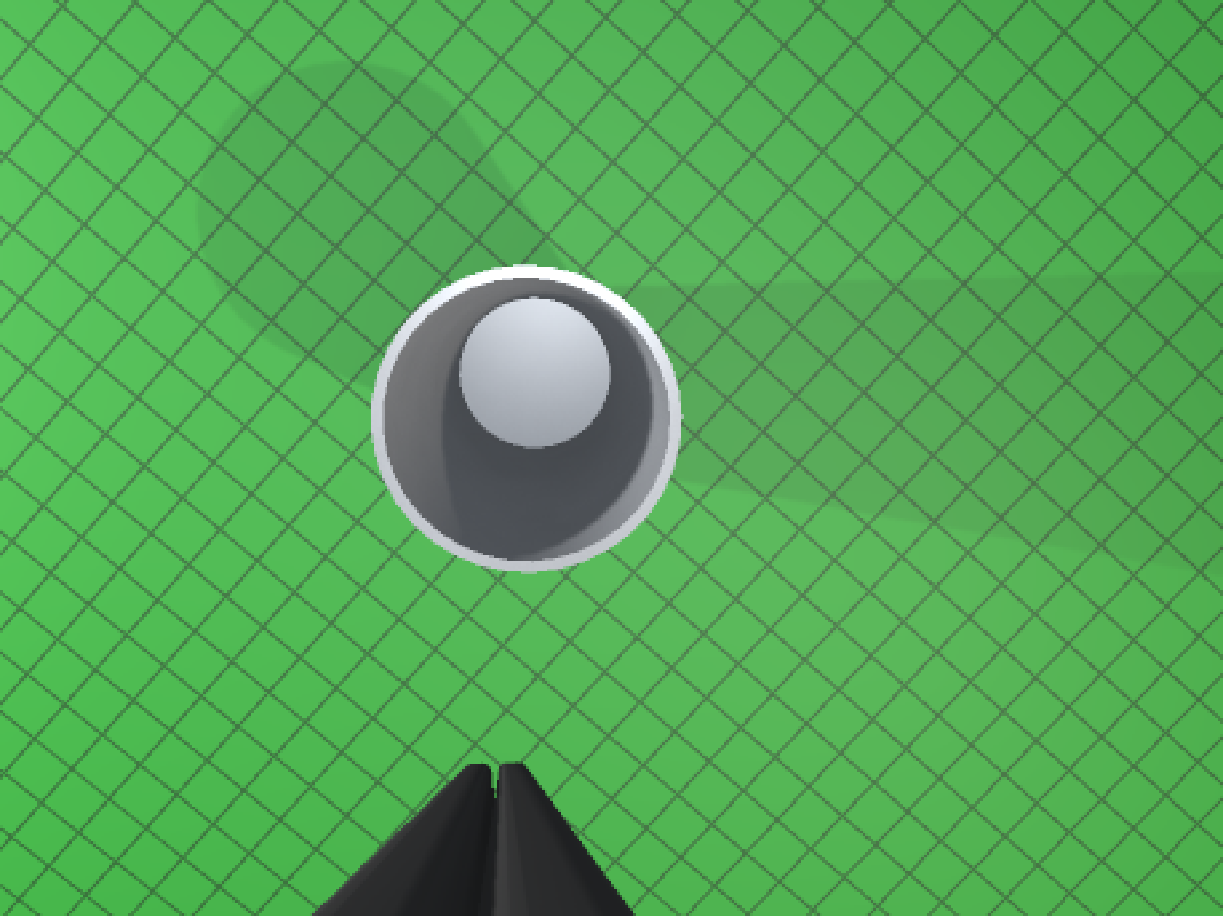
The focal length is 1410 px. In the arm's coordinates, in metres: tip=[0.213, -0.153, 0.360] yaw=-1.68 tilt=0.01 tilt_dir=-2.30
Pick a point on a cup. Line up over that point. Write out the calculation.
Cup: pixel (527, 417)
Spot straight below the gripper: (542, 398)
Error right in the picture ~ -0.005 m
Error up in the picture ~ -0.007 m
Picture right, in the arm's axes = (cos(yaw), sin(yaw)) = (cos(-1.68), sin(-1.68)) = (-0.109, -0.994)
Picture up, in the arm's axes = (-sin(yaw), cos(yaw)) = (0.994, -0.109)
Move = error right * picture right + error up * picture up = -0.005 * (-0.109, -0.994) + (-0.007) * (0.994, -0.109) = (-0.006, 0.006) m
Target = tip + move = (0.213, -0.153) + (-0.006, 0.006) = (0.207, -0.147) m
Distance to move = sqrt((-0.006)**2 + 0.006**2) = 0.008 m
Lined up to begin with (within 0.02 m)? 0.008 < 0.02, so yes
